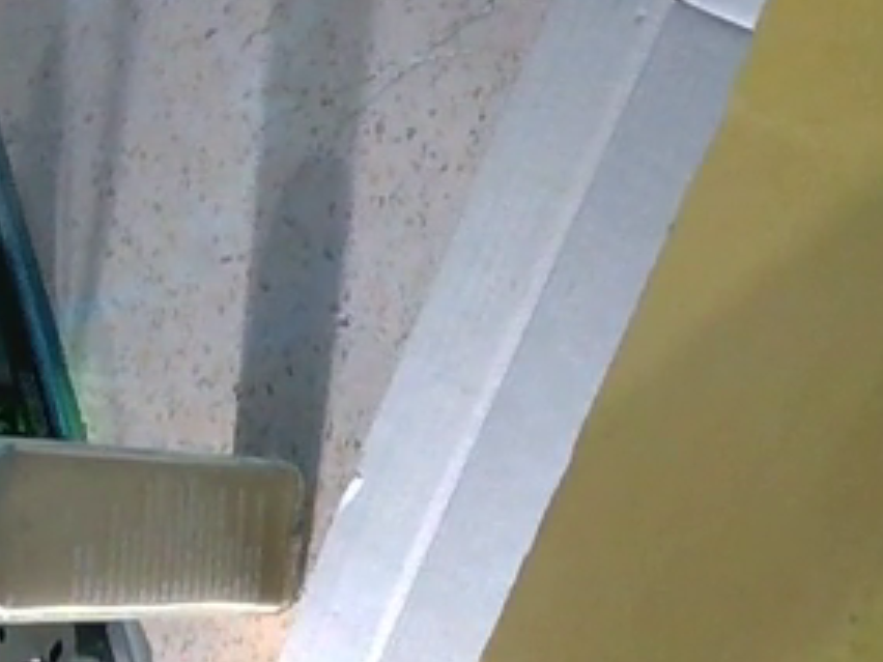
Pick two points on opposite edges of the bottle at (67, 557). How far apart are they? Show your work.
Actual size ≈ 4.2 cm
Edges: (66, 619), (70, 445)
Size in pixels = sqrt((70 - 66)^2 + (619 - 445)^2) = 174 px
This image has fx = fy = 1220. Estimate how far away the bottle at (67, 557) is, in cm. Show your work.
Depth = focal length * actual size / size in pixels = 1220 * 4.2 / 174 = 29.4 cm
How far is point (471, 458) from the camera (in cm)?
29.0
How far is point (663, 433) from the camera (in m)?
0.08
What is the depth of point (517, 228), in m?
0.28
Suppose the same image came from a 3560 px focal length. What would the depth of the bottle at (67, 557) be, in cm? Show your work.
Depth = focal length * actual size / size in pixels = 3560 * 4.2 / 174 = 85.9 cm
